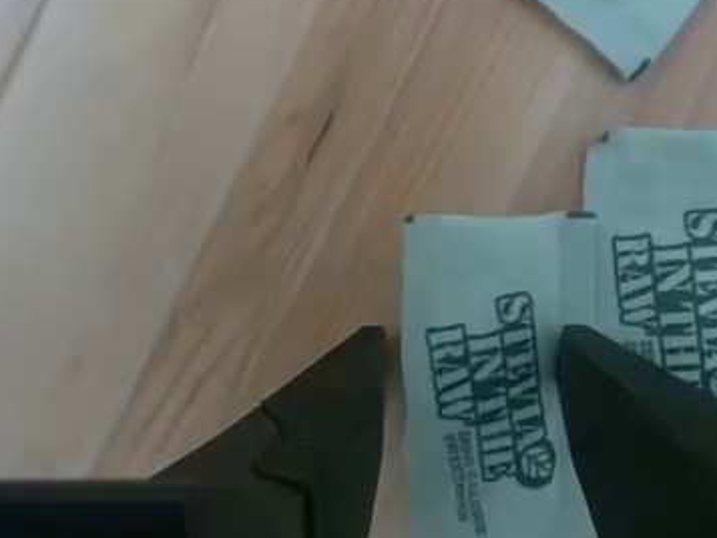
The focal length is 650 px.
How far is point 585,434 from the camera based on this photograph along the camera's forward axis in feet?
0.295

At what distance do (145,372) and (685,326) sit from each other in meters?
0.093

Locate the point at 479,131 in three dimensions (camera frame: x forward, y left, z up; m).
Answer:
(0.108, -0.020, 0.023)

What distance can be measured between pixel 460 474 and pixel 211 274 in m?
0.055

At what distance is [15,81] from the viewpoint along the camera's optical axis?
0.384 ft

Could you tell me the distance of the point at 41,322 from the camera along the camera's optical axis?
120 mm

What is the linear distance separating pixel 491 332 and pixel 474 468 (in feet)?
0.078

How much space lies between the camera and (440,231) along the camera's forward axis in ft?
0.358

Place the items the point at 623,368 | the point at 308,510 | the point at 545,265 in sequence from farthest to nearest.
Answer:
the point at 545,265
the point at 623,368
the point at 308,510

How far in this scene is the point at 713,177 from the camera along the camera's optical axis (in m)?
0.102

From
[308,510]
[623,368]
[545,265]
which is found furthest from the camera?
[545,265]

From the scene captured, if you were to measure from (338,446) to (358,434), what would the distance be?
0.010 m

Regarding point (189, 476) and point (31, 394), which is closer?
point (189, 476)

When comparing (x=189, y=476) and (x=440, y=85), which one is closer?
(x=189, y=476)

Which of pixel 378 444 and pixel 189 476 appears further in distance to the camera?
pixel 378 444

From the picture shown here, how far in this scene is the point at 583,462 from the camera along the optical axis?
92 millimetres

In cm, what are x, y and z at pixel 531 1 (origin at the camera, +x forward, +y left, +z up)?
(10.5, -2.9, 4.5)

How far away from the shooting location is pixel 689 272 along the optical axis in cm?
10.4

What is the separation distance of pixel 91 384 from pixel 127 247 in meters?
0.025

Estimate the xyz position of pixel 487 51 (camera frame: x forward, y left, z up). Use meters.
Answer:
(0.106, -0.022, 0.037)

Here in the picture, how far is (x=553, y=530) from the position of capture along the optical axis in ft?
0.364

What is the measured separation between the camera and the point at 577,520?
0.362 ft
